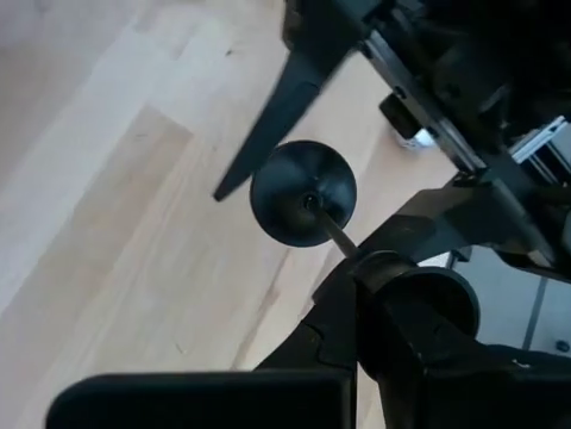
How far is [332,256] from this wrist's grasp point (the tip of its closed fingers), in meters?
0.33

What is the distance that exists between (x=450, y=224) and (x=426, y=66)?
0.192 ft

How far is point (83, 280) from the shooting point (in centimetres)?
32.4

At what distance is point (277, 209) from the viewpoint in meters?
0.18

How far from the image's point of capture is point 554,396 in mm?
33

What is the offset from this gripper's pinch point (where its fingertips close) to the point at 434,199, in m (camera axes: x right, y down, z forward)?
(0.042, -0.026, 0.046)

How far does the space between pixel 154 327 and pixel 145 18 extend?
27.3 centimetres

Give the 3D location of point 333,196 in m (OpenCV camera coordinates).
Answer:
(0.023, -0.009, 0.182)

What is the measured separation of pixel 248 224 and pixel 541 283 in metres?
2.31

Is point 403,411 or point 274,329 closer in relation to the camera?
point 403,411

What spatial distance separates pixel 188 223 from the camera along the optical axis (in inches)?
14.33

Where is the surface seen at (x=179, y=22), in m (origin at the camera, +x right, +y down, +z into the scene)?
(-0.098, -0.179, 0.368)

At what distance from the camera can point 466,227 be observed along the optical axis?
136mm

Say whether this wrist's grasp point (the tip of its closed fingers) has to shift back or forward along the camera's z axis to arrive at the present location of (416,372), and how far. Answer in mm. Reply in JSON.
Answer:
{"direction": "back", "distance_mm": 49}

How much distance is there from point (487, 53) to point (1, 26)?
0.34 m

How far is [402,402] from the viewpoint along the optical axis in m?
0.07

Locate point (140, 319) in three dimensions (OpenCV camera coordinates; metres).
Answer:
(-0.123, 0.091, 0.341)

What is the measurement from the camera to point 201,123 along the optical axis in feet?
1.23

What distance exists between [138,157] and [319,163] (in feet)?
0.72

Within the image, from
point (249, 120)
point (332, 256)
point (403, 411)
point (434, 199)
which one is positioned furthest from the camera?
point (332, 256)

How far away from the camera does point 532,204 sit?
14.5cm

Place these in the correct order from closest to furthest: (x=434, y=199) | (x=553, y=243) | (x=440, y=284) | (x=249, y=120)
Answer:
1. (x=440, y=284)
2. (x=553, y=243)
3. (x=434, y=199)
4. (x=249, y=120)

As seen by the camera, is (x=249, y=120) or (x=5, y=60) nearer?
(x=5, y=60)

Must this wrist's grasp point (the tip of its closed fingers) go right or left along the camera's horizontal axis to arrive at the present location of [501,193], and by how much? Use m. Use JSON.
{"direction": "right", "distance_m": 0.057}

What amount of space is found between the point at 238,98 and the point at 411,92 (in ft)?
0.90

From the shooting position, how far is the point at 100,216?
0.33 meters

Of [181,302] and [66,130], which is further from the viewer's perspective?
[181,302]
